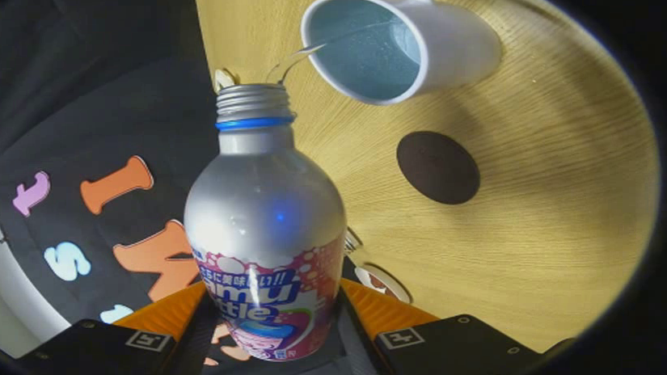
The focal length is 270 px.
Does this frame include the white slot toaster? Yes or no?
no
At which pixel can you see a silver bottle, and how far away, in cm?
[264, 212], 8 cm
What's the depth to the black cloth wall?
roughly 62 cm
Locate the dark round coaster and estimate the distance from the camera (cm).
[437, 167], 29 cm
